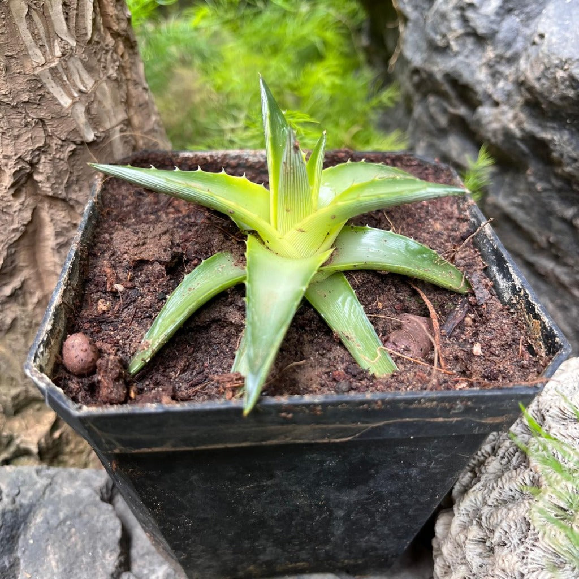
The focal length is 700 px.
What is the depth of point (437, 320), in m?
0.18
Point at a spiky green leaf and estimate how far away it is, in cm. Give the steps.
Location: (211, 196)
Endpoints: (94, 163), (296, 254)
Size in pixels = sqrt((296 - 94)**2 + (254 - 163)**2) = 222 px
True size ~ 5.5 cm
Distance from the camera = focal length * true size / size in pixels = 700 * 5.5 / 222 = 17.3 cm
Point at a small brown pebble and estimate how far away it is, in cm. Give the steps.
Location: (411, 336)
Endpoints: (389, 349), (431, 323)
Size in pixels = sqrt((431 - 389)**2 + (349 - 323)**2) = 49 px
True size ~ 1.2 cm
Distance from the camera = focal length * true size / size in pixels = 700 * 1.2 / 49 = 17.1 cm
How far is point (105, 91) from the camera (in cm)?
20.9
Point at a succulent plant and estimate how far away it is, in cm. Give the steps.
Location: (295, 246)
Endpoints: (168, 298), (463, 191)
Size in pixels = sqrt((463 - 168)**2 + (298 - 191)**2) = 314 px
True size ~ 7.7 cm
Distance from the camera = focal length * true size / size in pixels = 700 * 7.7 / 314 = 17.2 cm
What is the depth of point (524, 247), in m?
0.24
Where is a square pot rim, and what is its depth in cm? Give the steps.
Location: (275, 401)
Endpoints: (40, 332), (567, 340)
Size in pixels = sqrt((567 - 40)**2 + (340 - 332)**2) = 527 px
True size ~ 11.6 cm
Distance from the camera = focal length * true size / size in pixels = 700 * 11.6 / 527 = 15.4 cm
